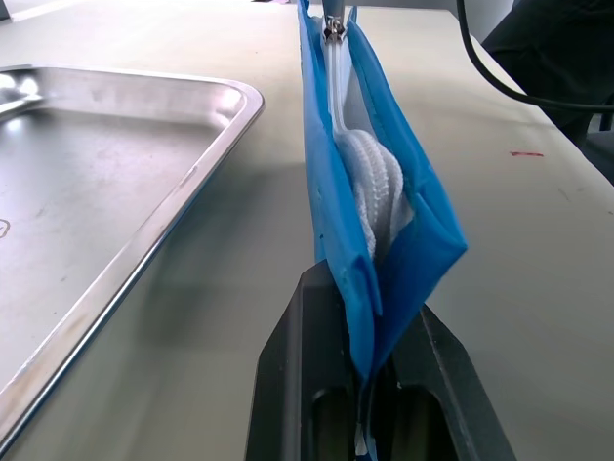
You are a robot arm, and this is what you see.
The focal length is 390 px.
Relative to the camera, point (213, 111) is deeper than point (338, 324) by 19.6 centimetres.
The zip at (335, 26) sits 11.6 centimetres from the camera.
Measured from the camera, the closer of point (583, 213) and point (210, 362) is point (210, 362).
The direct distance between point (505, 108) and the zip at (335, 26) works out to 23.0 centimetres.
